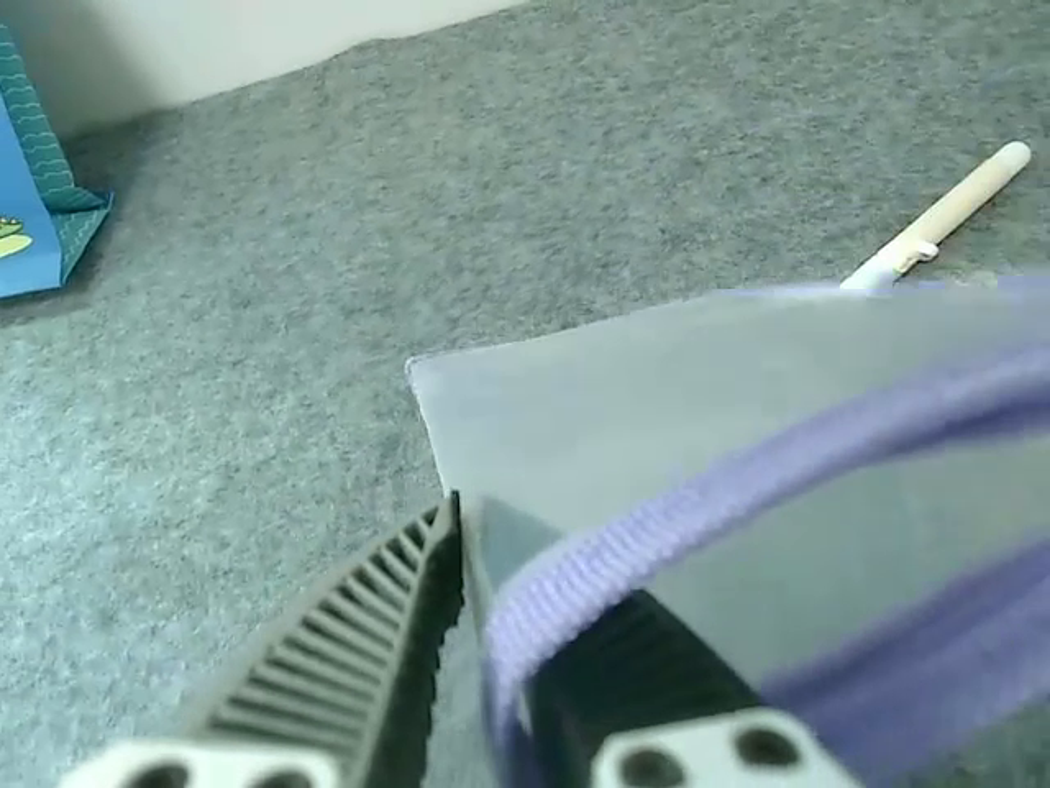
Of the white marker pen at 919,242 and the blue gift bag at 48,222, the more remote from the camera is the blue gift bag.
